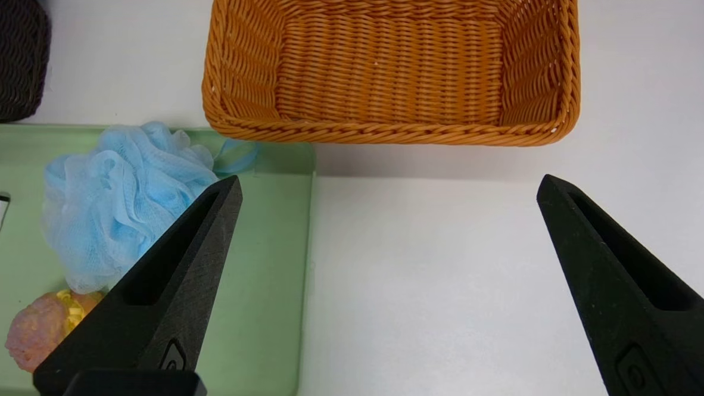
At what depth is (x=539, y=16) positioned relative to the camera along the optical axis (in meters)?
0.332

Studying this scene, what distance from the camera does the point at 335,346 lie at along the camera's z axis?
352 millimetres

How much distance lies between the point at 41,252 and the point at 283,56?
31.6 cm

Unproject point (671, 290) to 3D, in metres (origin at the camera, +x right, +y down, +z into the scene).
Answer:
(0.062, 0.018, 0.073)

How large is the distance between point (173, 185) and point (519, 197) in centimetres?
30.7

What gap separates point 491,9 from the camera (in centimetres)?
38.4

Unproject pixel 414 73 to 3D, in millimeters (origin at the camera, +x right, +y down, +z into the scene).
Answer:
(64, -126, 392)

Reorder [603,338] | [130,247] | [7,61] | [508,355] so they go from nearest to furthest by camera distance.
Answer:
[603,338]
[130,247]
[508,355]
[7,61]

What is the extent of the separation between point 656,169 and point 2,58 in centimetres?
63.4

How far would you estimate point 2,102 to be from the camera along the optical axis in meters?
0.380

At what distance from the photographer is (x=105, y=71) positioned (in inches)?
16.92

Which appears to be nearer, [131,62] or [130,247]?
[130,247]

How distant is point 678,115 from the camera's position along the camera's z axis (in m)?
0.375

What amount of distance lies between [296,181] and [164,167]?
0.408 feet

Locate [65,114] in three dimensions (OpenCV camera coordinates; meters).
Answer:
(-0.313, -0.092, 0.422)

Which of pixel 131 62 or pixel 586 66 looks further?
pixel 131 62

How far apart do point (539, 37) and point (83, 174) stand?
38.1cm

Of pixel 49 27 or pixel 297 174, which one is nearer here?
pixel 297 174

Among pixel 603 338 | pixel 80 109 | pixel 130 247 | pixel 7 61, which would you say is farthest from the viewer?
pixel 80 109

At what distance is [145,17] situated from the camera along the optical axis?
441mm

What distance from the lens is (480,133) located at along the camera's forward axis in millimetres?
291

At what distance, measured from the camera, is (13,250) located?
391 mm

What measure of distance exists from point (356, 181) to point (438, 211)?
8.4 centimetres
